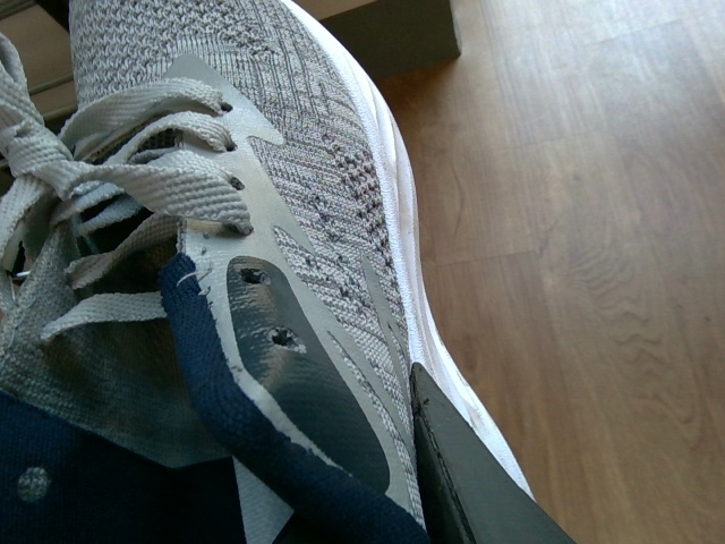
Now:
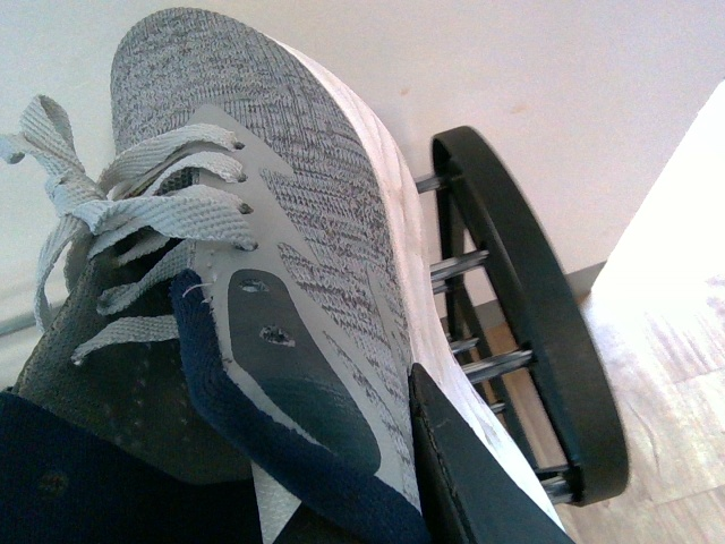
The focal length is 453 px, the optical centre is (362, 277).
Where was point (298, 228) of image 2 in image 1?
moved
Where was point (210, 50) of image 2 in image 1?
out of view
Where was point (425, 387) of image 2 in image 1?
on the gripper
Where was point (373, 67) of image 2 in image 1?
out of view
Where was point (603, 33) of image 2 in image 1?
out of view
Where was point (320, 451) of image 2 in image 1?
on the gripper
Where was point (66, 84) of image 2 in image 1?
out of view
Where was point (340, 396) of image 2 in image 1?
on the gripper
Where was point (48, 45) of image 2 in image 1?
out of view
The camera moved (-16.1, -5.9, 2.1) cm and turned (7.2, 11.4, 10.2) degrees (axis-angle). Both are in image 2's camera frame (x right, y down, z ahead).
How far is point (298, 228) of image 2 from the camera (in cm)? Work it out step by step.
Match in image 1: it moved, so can't triangulate
Estimated depth ≈ 8.8 cm
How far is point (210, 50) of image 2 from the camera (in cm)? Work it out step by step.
Match in image 1: out of view, so can't triangulate
Estimated depth ≈ 12.7 cm
